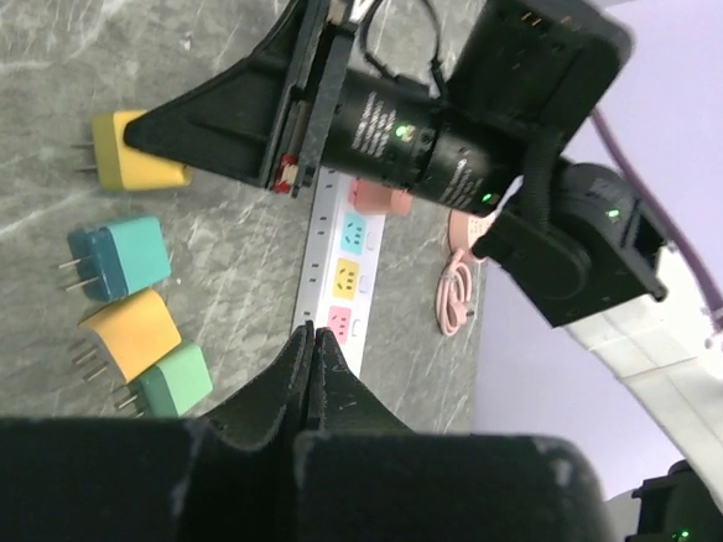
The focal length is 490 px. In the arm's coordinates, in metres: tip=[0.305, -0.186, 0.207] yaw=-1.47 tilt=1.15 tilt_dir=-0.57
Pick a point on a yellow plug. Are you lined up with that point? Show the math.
Yellow plug: at (133, 333)
Spot straight below the gripper: (42, 293)
Gap right in the picture ≈ 0.038 m
Gap up in the picture ≈ -0.025 m
Picture right, in the arm's axes = (cos(yaw), sin(yaw)) = (cos(-1.47), sin(-1.47)) = (0.101, -0.995)
Picture up, in the arm's axes = (-sin(yaw), cos(yaw)) = (0.995, 0.101)
Move = gap right · picture right + gap up · picture up = 0.038 · (0.101, -0.995) + (-0.025) · (0.995, 0.101) = (-0.021, -0.040) m
Goal = tip + move = (0.305, -0.186) + (-0.021, -0.040) = (0.284, -0.226) m
Length of the move = √((-0.021)² + (-0.040)²) = 0.045 m
Lined up (within 0.02 m)? 0.045 ≥ 0.02, so no
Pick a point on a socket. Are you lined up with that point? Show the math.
Socket: at (339, 319)
Spot straight below the gripper: (42, 293)
Gap right in the picture ≈ 0.232 m
Gap up in the picture ≈ -0.041 m
Picture right, in the arm's axes = (cos(yaw), sin(yaw)) = (cos(-1.47), sin(-1.47)) = (0.101, -0.995)
Picture up, in the arm's axes = (-sin(yaw), cos(yaw)) = (0.995, 0.101)
Move = gap right · picture right + gap up · picture up = 0.232 · (0.101, -0.995) + (-0.041) · (0.995, 0.101) = (-0.017, -0.235) m
Goal = tip + move = (0.305, -0.186) + (-0.017, -0.235) = (0.288, -0.421) m
Length of the move = √((-0.017)² + (-0.235)²) = 0.236 m
Lined up (within 0.02 m)? 0.236 ≥ 0.02, so no
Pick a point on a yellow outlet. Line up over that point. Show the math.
Yellow outlet: at (347, 274)
Spot straight below the gripper: (42, 293)
Gap right in the picture ≈ 0.240 m
Gap up in the picture ≈ 0.001 m
Picture right, in the arm's axes = (cos(yaw), sin(yaw)) = (cos(-1.47), sin(-1.47)) = (0.101, -0.995)
Picture up, in the arm's axes = (-sin(yaw), cos(yaw)) = (0.995, 0.101)
Move = gap right · picture right + gap up · picture up = 0.240 · (0.101, -0.995) + 0.001 · (0.995, 0.101) = (0.025, -0.239) m
Goal = tip + move = (0.305, -0.186) + (0.025, -0.239) = (0.330, -0.425) m
Length of the move = √(0.025² + (-0.239)²) = 0.240 m
Lined up already (within 0.02 m)? 0.240 ≥ 0.02, so no
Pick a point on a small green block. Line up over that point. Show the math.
Small green block: at (177, 382)
Spot straight below the gripper: (42, 293)
Gap right in the picture ≈ 0.068 m
Gap up in the picture ≈ -0.061 m
Picture right, in the arm's axes = (cos(yaw), sin(yaw)) = (cos(-1.47), sin(-1.47)) = (0.101, -0.995)
Picture up, in the arm's axes = (-sin(yaw), cos(yaw)) = (0.995, 0.101)
Move = gap right · picture right + gap up · picture up = 0.068 · (0.101, -0.995) + (-0.061) · (0.995, 0.101) = (-0.054, -0.074) m
Goal = tip + move = (0.305, -0.186) + (-0.054, -0.074) = (0.251, -0.260) m
Length of the move = √((-0.054)² + (-0.074)²) = 0.092 m
Lined up already (within 0.02 m)? 0.092 ≥ 0.02, so no
